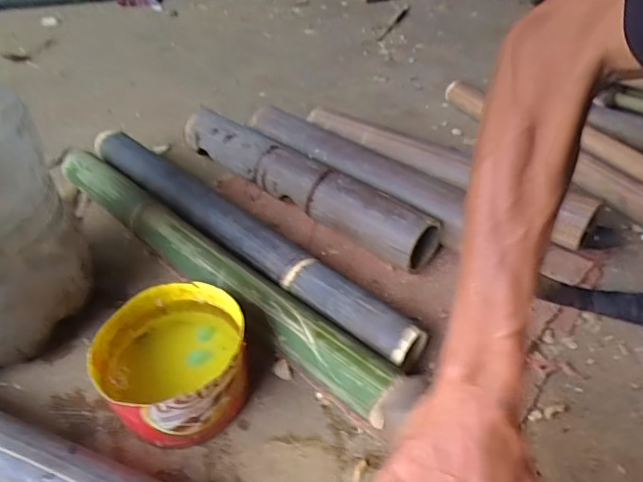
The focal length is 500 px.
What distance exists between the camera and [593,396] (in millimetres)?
570

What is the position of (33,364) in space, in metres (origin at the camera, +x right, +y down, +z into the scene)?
(-0.351, 0.150, 0.609)

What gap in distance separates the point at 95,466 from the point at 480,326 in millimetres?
372

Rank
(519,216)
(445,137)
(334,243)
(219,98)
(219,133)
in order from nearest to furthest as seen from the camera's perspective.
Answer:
(519,216) → (334,243) → (219,133) → (445,137) → (219,98)

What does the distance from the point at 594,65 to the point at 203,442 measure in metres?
0.493

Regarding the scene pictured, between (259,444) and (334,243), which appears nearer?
(259,444)

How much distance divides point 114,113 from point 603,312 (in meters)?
0.975

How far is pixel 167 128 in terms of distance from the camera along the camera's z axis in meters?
1.006

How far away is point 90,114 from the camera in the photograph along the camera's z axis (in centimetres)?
110.1

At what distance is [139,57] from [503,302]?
137.0 centimetres

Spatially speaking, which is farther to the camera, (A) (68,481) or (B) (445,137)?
(B) (445,137)

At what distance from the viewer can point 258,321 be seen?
609 millimetres

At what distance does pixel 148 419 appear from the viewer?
0.484 meters

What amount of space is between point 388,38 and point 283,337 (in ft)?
3.407

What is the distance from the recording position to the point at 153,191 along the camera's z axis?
78.7 cm

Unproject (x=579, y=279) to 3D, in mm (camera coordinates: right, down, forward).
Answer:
(355, 52, 688)

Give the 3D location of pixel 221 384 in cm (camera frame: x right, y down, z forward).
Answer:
(-10.1, 14.3, 50.0)

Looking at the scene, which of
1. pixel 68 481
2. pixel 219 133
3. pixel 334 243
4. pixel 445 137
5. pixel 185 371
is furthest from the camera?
pixel 445 137

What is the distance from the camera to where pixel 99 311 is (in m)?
0.661

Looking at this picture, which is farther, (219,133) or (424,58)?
(424,58)

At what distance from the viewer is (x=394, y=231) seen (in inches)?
26.47

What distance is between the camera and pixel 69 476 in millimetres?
453

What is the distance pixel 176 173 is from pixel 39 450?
1.503 feet
